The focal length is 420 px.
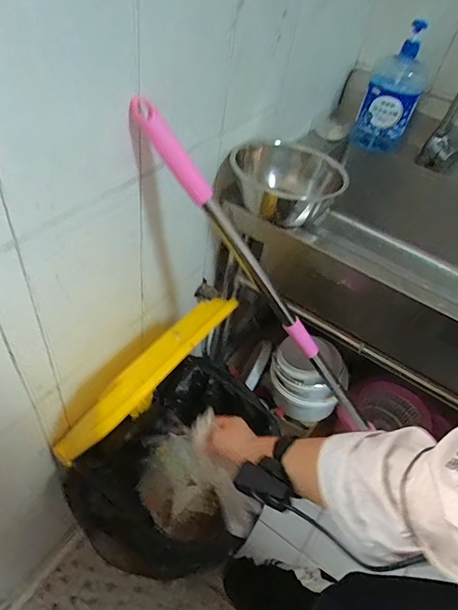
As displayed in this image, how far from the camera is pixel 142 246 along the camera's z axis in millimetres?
690

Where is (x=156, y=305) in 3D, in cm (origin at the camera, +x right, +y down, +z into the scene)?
(-13.9, 0.1, 81.2)

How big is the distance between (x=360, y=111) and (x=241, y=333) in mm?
658

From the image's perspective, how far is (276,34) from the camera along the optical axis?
2.313ft

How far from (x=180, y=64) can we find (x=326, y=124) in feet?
1.529

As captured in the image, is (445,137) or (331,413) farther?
(331,413)

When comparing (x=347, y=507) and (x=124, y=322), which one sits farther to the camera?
(x=124, y=322)

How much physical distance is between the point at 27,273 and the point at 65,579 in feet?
2.786

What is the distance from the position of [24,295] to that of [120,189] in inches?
7.46

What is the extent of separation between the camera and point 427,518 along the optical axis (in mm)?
319

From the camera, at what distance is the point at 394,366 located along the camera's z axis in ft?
2.837

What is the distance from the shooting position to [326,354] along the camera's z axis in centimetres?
116.6

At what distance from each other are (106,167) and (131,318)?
0.306 m

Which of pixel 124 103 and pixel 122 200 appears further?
pixel 122 200

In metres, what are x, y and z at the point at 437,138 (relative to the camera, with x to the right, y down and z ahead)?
(0.453, -0.363, 0.925)

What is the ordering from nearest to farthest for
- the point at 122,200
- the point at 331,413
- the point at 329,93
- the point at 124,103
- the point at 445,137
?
the point at 124,103, the point at 122,200, the point at 445,137, the point at 329,93, the point at 331,413

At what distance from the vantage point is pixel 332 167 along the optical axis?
0.774m

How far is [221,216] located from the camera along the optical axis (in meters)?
0.592

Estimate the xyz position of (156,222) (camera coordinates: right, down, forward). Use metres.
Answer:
(-0.118, -0.133, 0.690)

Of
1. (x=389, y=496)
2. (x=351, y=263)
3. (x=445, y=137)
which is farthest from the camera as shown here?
(x=445, y=137)

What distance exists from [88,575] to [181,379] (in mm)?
535

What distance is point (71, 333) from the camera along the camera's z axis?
0.653 metres

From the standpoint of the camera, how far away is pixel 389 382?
3.882 ft
